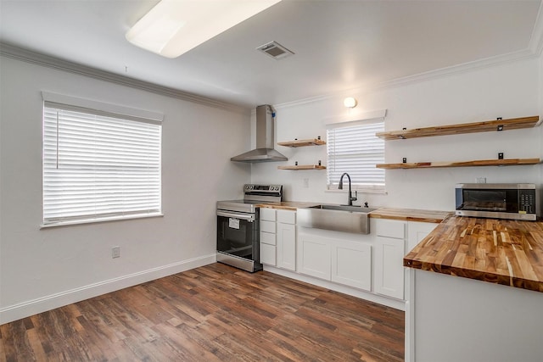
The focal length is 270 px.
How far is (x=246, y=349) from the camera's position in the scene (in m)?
2.02

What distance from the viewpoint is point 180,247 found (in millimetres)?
3705

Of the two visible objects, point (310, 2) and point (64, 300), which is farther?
point (64, 300)

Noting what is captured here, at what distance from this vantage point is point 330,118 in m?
3.69

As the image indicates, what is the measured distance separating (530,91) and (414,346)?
8.60ft

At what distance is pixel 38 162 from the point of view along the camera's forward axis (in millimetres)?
2566

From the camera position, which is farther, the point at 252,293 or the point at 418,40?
the point at 252,293

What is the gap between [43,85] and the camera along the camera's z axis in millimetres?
2604

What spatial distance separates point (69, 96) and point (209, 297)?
98.6 inches

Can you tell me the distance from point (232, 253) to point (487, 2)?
365cm

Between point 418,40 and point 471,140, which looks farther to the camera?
point 471,140

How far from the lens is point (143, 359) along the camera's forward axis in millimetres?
1910

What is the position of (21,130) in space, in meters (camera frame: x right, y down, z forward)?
(-2.26, -0.46, 2.48)

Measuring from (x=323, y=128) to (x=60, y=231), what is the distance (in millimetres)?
3254

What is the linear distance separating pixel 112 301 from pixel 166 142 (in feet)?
6.30

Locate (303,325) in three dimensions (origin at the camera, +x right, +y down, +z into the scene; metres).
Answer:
(0.27, 1.24, 2.35)

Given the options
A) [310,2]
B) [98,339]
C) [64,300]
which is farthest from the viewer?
[64,300]

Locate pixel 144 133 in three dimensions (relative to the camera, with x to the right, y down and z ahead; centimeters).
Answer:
(-157, -59, 338)

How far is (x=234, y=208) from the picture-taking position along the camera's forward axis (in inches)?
154

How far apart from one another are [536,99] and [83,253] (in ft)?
15.0

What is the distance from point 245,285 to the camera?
324 cm

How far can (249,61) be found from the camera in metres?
2.65

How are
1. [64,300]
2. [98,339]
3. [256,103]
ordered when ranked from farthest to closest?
[256,103]
[64,300]
[98,339]
